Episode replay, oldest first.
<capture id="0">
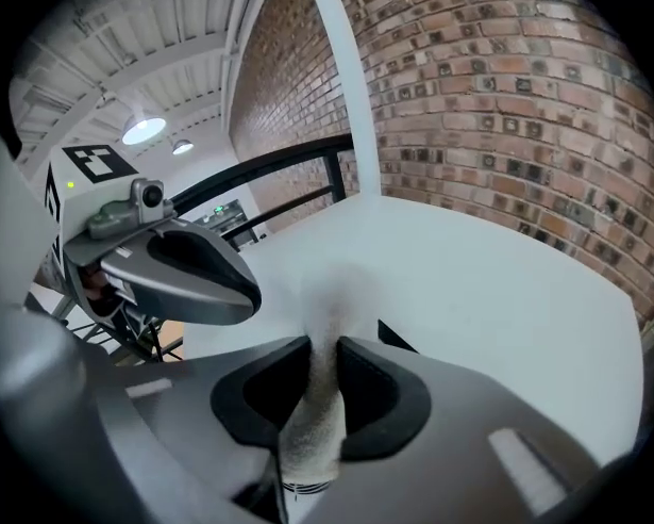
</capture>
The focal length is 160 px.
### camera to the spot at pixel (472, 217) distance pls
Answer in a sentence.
From the viewpoint of this photo, the spot at pixel (472, 217) is 27.0cm away.

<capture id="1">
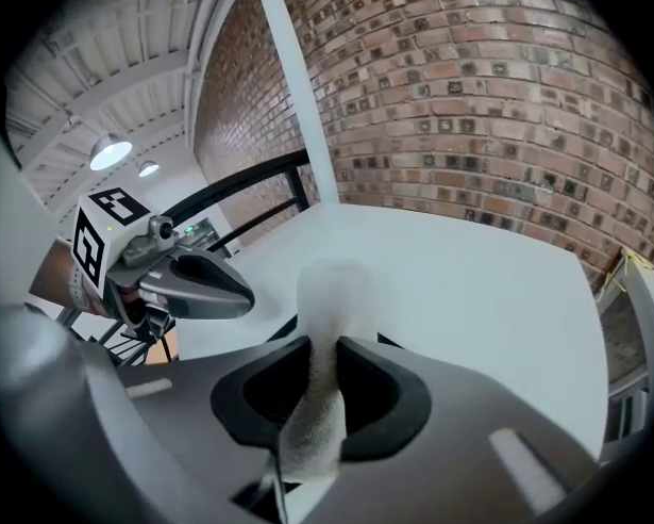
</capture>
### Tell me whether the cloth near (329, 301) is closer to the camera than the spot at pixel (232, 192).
Yes.

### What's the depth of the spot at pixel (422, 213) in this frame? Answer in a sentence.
The distance between the lens and the spot at pixel (422, 213) is 35.9cm.

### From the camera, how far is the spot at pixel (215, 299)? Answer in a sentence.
Looking through the camera, the spot at pixel (215, 299) is about 12.6cm away.

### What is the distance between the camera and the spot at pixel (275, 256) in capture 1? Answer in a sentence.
Looking through the camera, the spot at pixel (275, 256) in capture 1 is about 38.3cm away.

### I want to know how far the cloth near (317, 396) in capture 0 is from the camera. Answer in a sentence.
From the lens, the cloth near (317, 396) in capture 0 is about 9.8cm away.

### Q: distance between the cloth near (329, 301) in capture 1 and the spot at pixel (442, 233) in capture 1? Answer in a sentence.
The real-world distance between the cloth near (329, 301) in capture 1 and the spot at pixel (442, 233) in capture 1 is approximately 29.9cm.

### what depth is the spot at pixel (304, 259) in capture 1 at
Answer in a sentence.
The spot at pixel (304, 259) in capture 1 appears at a camera distance of 34.0cm.

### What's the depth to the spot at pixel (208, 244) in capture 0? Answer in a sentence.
The spot at pixel (208, 244) in capture 0 has a depth from the camera of 11.7cm.

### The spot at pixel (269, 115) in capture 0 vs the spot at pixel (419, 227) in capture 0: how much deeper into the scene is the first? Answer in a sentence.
Compared with the spot at pixel (419, 227) in capture 0, the spot at pixel (269, 115) in capture 0 is farther from the lens by 90.2cm.

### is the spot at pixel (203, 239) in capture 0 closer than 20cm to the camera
Yes.

